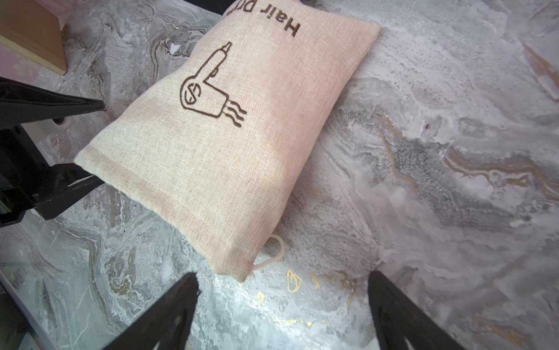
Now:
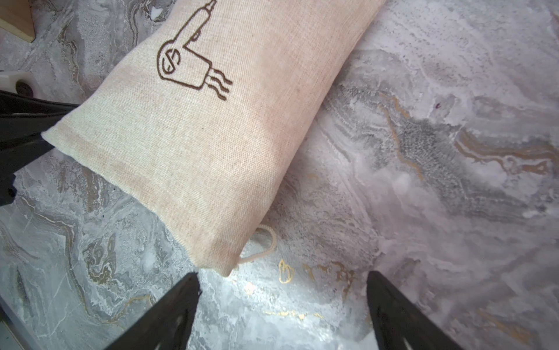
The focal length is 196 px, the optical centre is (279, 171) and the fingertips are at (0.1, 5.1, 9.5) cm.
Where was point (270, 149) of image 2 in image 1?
[278, 168]
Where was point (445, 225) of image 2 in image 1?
[439, 235]
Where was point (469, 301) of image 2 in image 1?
[465, 306]
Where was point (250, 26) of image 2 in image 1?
[261, 64]
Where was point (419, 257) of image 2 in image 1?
[417, 266]
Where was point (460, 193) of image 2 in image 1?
[451, 205]
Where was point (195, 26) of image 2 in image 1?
[214, 64]
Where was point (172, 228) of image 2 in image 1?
[192, 239]
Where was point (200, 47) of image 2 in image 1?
[218, 82]
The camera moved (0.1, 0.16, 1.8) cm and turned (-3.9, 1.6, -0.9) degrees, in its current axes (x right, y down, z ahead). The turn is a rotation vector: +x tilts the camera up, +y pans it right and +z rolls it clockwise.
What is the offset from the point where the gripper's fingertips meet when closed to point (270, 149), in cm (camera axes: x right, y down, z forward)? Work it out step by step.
Same point in image 1: (278, 168)
Lens distortion: small
With the camera's turn undone = (278, 168) rotated by (3.9, -1.6, 0.9) degrees = (273, 155)
Parallax in y = 155 - 149 = 6 px, too small to triangulate
Depth by eye ~ 12.6 cm
Right of the camera = (x - centre x) * depth / focal length = (270 - 279) * 12.6 / 196 = -0.6 cm
Down from the camera = (y - centre y) * depth / focal length = (149 - 171) * 12.6 / 196 = -1.4 cm
From the fingertips = (right, down, depth) - fingertips = (-0.6, -1.4, 12.6) - (0.1, 5.1, 9.5) = (-0.7, -6.5, 3.1) cm
Between the fingers? no
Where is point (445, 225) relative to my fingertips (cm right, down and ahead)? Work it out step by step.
Same point in image 1: (439, 235)
Lens distortion: small
With the camera's turn undone = (439, 235) rotated by (3.9, -1.6, 0.9) degrees = (426, 222)
Parallax in x = 426 - 445 = -19 px
Pixels from centre = 426 - 279 = 147 px
Depth = (focal length * move right - pixels from centre * move ahead) / parallax = (196 * 0.1 - 147 * 1.8) / (-19) = (19.6 - 264.6) / (-19) = -245 / (-19) = 12.9 cm
Right of the camera ~ 10.9 cm
Down from the camera ~ 3.3 cm
From the fingertips = (right, down, depth) - fingertips = (10.9, 3.3, 12.9) - (0.1, 5.1, 9.5) = (10.8, -1.8, 3.4) cm
Between the fingers? no
